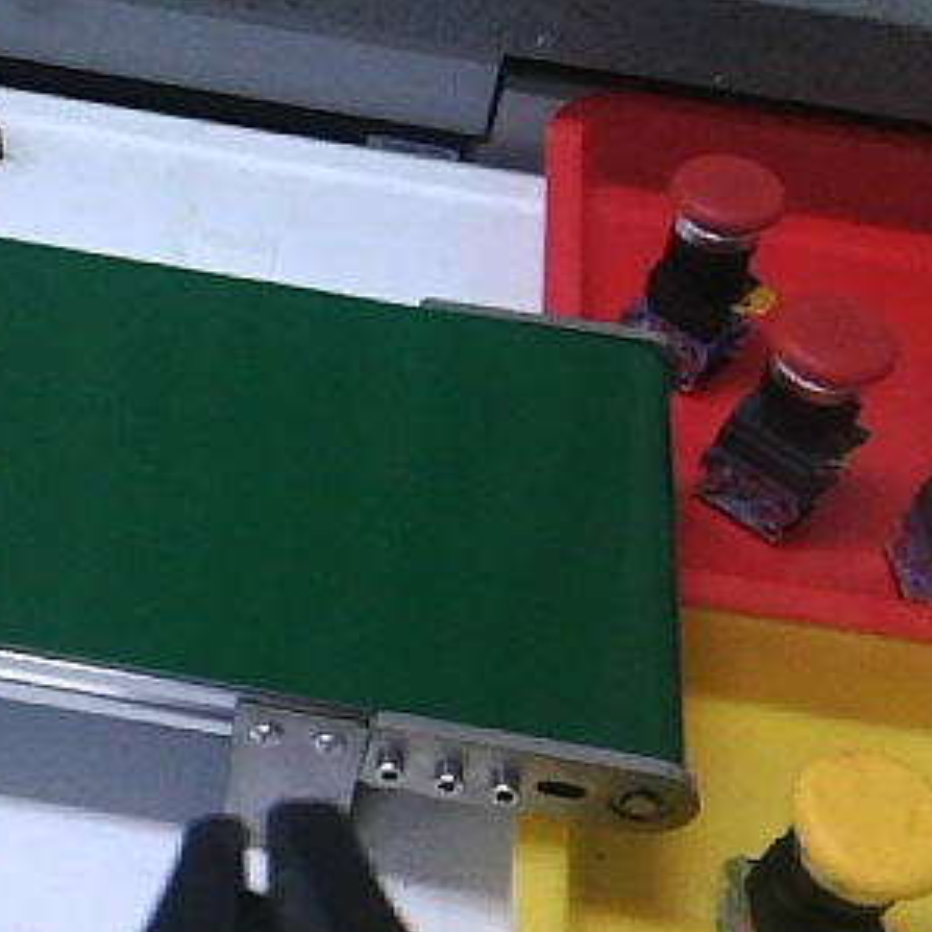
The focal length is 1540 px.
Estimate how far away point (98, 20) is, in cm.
62.1
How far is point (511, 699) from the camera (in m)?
0.38
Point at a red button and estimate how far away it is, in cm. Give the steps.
Position in the image: (730, 195)
Endpoints: (673, 195), (783, 195)
Apparent size = 783 - 673 = 110 px
Physical size: about 3.5 cm
Depth = focal length * physical size / apparent size = 1540 * 3.5 / 110 = 49.0 cm
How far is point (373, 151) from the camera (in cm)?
63.6
